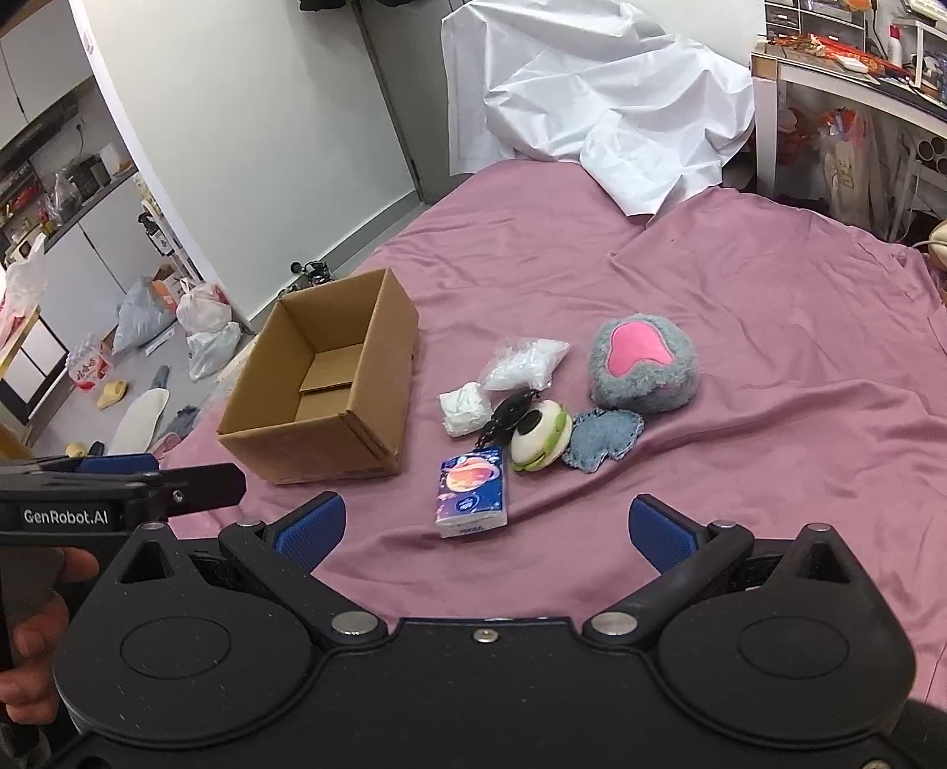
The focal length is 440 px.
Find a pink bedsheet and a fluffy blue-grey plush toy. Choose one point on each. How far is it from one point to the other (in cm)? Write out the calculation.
Pink bedsheet: pixel (817, 326), depth ≈ 36.7 cm
Fluffy blue-grey plush toy: pixel (643, 364), depth ≈ 30.9 cm
Difference in the image plane ≈ 23.9 cm
Depth difference = 36.7 - 30.9 = 5.8 cm
Distance = √(difference in the image plane² + depth difference²) = √(23.9² + 5.8²) = 24.6 cm
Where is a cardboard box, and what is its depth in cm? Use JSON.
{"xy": [324, 359], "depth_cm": 52.0}
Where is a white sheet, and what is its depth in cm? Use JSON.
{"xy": [590, 84], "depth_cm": 72.5}
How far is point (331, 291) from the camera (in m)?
0.47
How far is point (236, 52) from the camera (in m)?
0.92
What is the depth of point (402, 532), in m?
0.33
